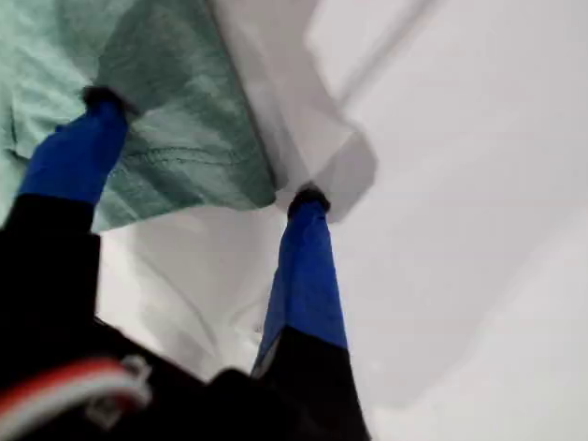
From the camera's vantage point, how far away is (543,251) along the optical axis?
17.2 cm

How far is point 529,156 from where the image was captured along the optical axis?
0.482 ft

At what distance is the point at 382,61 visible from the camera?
0.442 feet

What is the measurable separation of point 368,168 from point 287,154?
0.029 meters

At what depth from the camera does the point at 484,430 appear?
27.2 cm

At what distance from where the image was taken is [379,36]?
5.13 inches

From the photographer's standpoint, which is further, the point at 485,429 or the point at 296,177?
the point at 485,429

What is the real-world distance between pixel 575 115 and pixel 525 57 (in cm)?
2.5

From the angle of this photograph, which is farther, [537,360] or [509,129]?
[537,360]

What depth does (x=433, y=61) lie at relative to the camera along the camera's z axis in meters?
0.132

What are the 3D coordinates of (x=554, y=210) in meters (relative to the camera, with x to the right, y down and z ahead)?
(0.089, -0.004, 0.159)

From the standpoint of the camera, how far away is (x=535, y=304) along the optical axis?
7.58 inches

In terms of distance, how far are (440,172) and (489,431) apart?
0.192m

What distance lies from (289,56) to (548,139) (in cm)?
8.3

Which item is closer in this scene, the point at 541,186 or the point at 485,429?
the point at 541,186

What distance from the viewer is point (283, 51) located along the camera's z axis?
0.453ft

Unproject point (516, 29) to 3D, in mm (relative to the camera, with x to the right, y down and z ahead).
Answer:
(59, -50, 123)
